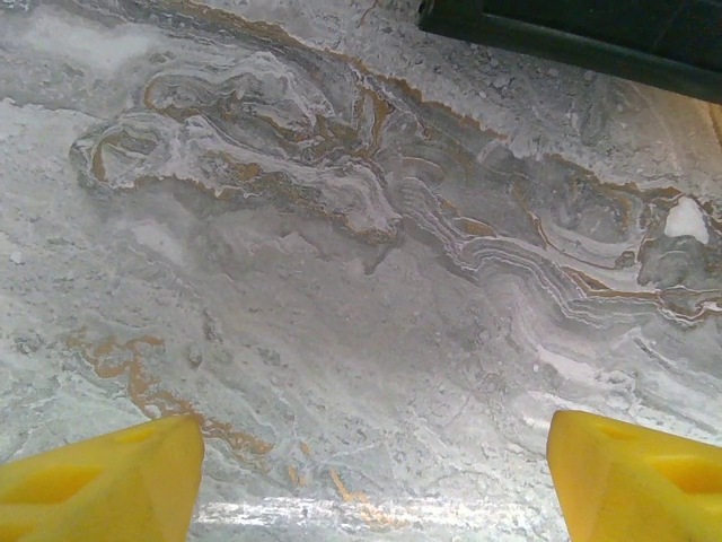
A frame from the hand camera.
please estimate depth for the spot at pixel (474, 60)
(Unit: metres) Format: JSON
Answer: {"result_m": 0.162}
please estimate depth for the spot at pixel (371, 239)
(Unit: metres) Format: JSON
Answer: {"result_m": 0.153}
Checking: how far is the spot at pixel (78, 211) from my camera right now, in metres? Format: JSON
Answer: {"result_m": 0.135}
Estimate, in the real 3D scene, the distance from the spot at pixel (78, 211) to the spot at pixel (606, 103). (Unit: metres) Format: JSON
Answer: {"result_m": 0.193}
